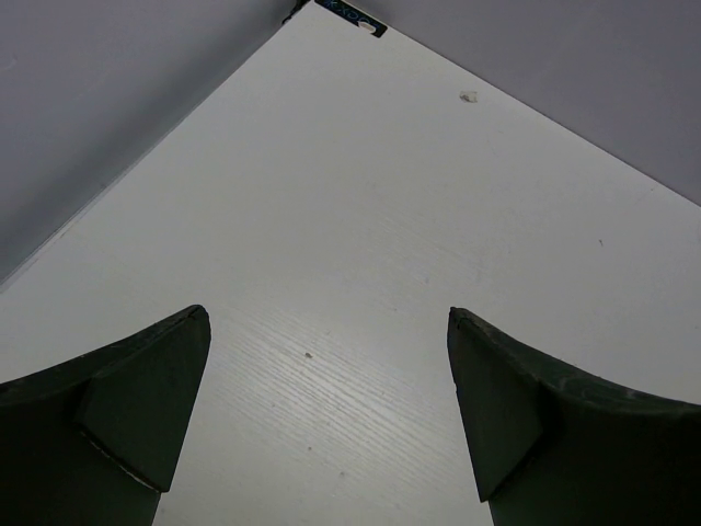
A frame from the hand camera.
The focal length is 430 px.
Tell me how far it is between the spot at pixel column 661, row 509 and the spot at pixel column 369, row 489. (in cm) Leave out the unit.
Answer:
34.6
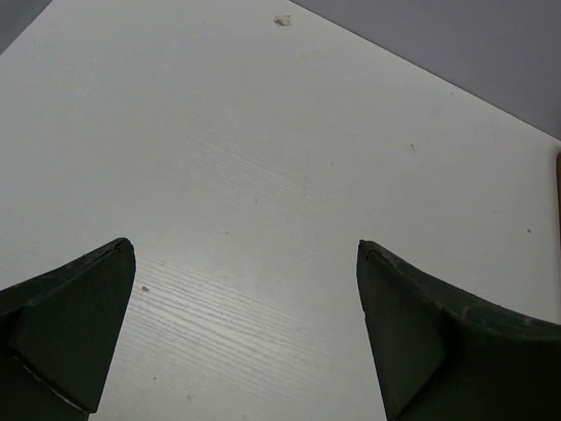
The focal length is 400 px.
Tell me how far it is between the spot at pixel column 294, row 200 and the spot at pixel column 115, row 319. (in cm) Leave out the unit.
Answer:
35.4
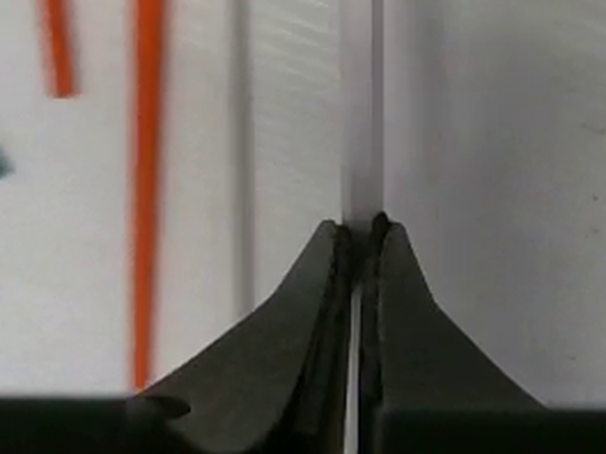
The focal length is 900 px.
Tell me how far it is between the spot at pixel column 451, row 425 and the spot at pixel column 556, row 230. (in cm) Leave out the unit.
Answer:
14.5
